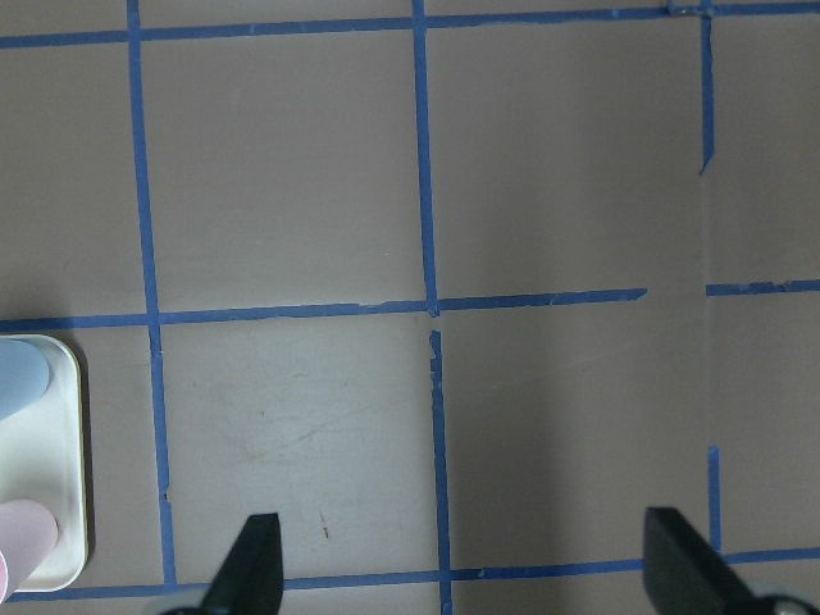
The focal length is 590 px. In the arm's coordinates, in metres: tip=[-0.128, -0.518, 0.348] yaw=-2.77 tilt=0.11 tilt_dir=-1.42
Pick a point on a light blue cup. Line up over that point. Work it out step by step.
Light blue cup: pixel (23, 365)
Spot straight below the gripper: (421, 374)
Gap right in the image ≈ -0.315 m
Gap up in the image ≈ 0.018 m
Image right, in the arm's axes = (cos(yaw), sin(yaw)) = (cos(-2.77), sin(-2.77)) = (-0.932, -0.363)
Image up, in the arm's axes = (-sin(yaw), cos(yaw)) = (0.363, -0.932)
Move = gap right × image right + gap up × image up = -0.315 × (-0.932, -0.363) + 0.018 × (0.363, -0.932) = (0.300, 0.098) m
New position = tip + move = (-0.128, -0.518) + (0.300, 0.098) = (0.172, -0.420) m
Length of the move = √(0.300² + 0.098²) = 0.316 m
Lined up to begin with (within 0.02 m)? 0.316 ≥ 0.02, so no
